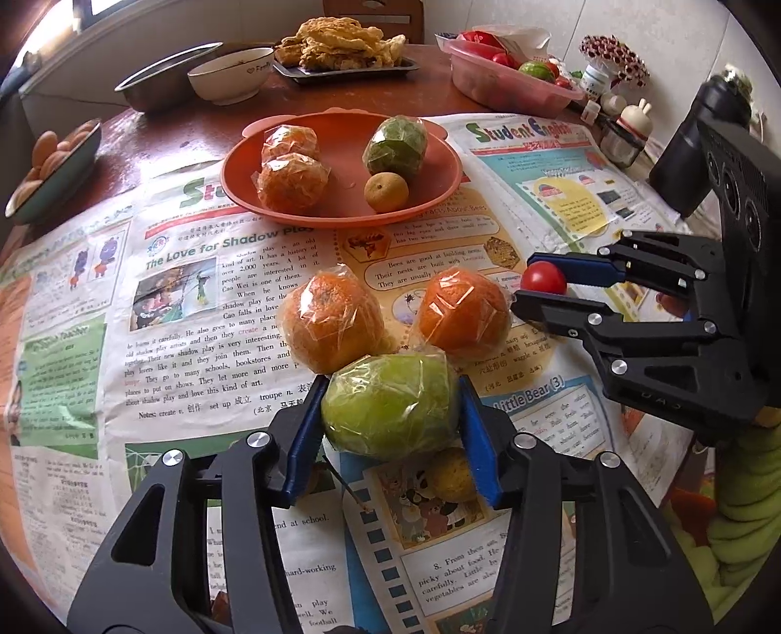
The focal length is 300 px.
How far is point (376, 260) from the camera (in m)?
0.164
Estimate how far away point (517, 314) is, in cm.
15.3
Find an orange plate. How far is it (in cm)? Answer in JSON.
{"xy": [345, 133], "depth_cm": 20.9}
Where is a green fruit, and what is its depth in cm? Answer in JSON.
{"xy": [389, 406], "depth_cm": 8.9}
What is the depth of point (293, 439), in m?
0.078
